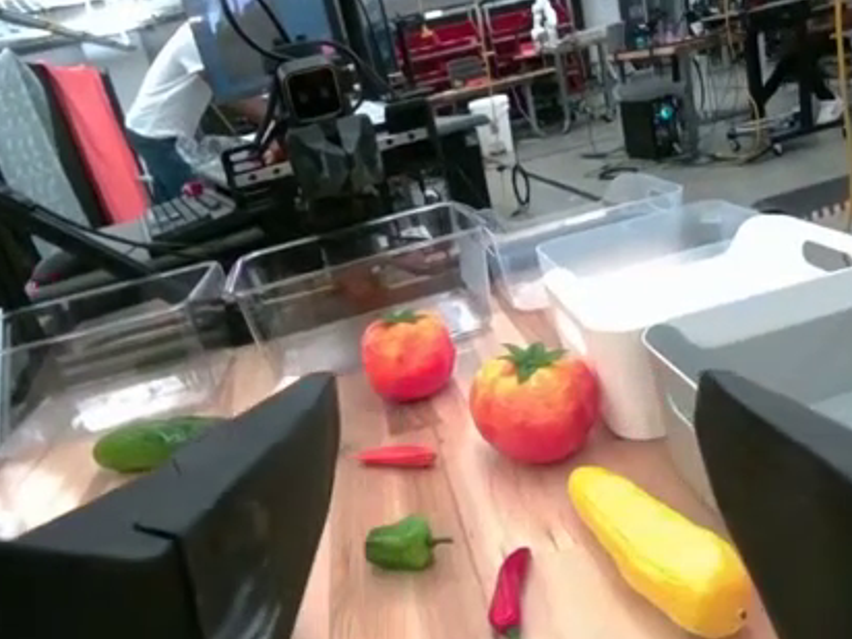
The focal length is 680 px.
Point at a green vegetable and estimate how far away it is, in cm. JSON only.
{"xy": [400, 542], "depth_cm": 34.2}
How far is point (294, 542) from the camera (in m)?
0.09
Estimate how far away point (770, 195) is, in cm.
358.7
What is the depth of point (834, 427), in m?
0.08
